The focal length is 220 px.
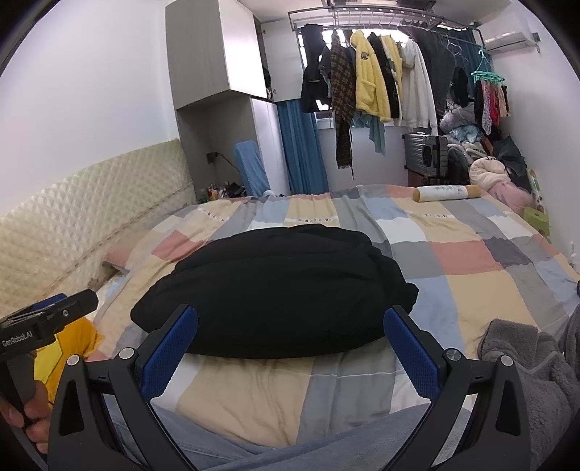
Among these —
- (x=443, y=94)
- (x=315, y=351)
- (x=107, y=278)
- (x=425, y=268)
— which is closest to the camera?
(x=315, y=351)

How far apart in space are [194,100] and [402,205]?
1.394 meters

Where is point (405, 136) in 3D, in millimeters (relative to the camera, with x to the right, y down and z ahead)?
(1260, -1127, 1960)

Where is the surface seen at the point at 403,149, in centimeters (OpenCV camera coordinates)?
(128.7, -102.8, 209.0)

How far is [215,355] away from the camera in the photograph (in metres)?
0.365

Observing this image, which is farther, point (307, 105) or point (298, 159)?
point (298, 159)

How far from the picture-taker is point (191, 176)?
1.402 metres

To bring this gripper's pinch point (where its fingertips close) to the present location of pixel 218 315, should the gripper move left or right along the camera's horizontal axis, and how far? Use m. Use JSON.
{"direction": "left", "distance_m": 0.116}

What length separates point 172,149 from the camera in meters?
1.213

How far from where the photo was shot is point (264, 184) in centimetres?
161.7

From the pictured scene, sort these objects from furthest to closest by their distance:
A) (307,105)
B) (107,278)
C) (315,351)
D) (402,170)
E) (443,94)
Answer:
1. (402,170)
2. (307,105)
3. (443,94)
4. (107,278)
5. (315,351)

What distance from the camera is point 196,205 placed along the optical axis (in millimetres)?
1155

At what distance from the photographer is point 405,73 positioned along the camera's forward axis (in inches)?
43.78

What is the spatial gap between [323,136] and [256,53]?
1147 mm

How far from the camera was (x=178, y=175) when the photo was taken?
4.174 ft

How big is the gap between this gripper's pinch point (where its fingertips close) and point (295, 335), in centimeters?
22.0

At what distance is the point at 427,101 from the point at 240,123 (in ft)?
4.561

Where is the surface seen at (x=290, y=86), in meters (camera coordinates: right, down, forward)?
(0.026, -1.569, 1.869)

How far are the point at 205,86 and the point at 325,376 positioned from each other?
5.157 ft

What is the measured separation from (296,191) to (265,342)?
223.3 cm

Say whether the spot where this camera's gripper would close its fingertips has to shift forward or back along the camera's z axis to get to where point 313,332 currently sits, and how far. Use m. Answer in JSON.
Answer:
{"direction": "forward", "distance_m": 0.190}

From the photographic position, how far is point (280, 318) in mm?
331

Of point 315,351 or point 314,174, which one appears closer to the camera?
point 315,351

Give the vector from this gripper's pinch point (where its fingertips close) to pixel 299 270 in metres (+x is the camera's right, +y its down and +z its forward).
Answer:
(0.019, 0.013, 0.248)

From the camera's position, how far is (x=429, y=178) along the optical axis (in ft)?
5.486

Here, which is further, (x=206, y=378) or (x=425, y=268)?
(x=425, y=268)

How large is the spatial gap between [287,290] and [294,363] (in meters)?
0.143
